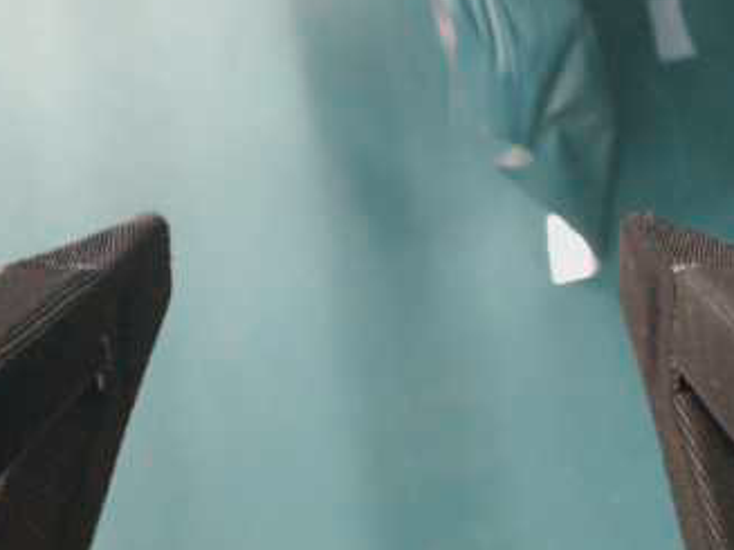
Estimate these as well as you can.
Find the distance between the spot at pixel (613, 322) and the camera. approximately 14.1 inches
Is the spot at pixel (39, 104) at less than 37 inches from the camera? yes
12 inches: is the spot at pixel (492, 63) farther than that from the camera? no
Estimate the distance between the camera and the spot at pixel (420, 135). approximately 14.9 inches
Let me know the depth of the spot at pixel (526, 510). approximately 13.8 inches
The spot at pixel (369, 126) is further than the spot at pixel (25, 326) by how much? approximately 10.3 inches
How much distance lies between the spot at pixel (613, 322) and the spot at pixel (25, 326), point to point? approximately 10.1 inches
